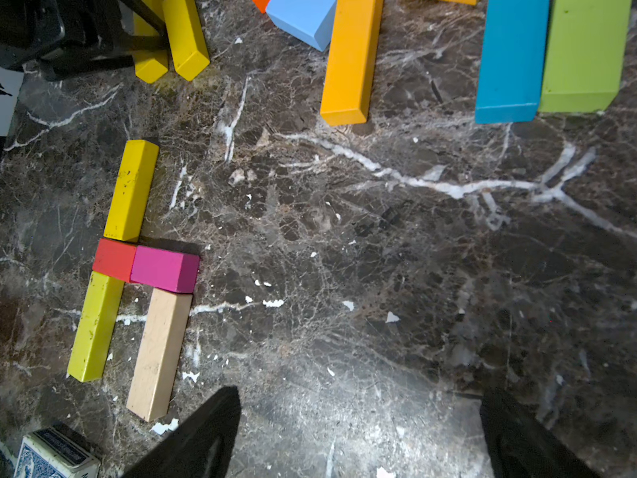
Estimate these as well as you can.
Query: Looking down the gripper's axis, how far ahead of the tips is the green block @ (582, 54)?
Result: Looks like 0.09 m.
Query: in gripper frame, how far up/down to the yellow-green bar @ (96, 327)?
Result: It's 0.08 m down in the gripper's frame.
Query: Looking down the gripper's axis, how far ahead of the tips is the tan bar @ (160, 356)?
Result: Looks like 0.08 m.
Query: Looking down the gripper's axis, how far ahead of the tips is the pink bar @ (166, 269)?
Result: Looks like 0.12 m.
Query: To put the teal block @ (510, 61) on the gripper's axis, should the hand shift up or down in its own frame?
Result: The gripper should go up.
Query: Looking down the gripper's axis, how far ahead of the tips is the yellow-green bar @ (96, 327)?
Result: Looks like 0.12 m.
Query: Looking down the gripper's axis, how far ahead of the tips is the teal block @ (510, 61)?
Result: Looks like 0.10 m.
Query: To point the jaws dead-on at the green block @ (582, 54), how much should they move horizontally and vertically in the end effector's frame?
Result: Shift 0.11 m right and 0.11 m up.
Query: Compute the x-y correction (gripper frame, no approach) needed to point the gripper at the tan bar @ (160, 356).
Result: The gripper should go 0.15 m left and 0.07 m down.
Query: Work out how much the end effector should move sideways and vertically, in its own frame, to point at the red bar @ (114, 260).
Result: To center the red bar @ (114, 260) on the tool axis, the gripper moves 0.22 m left and 0.03 m down.
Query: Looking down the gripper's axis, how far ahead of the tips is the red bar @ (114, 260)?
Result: Looks like 0.15 m.
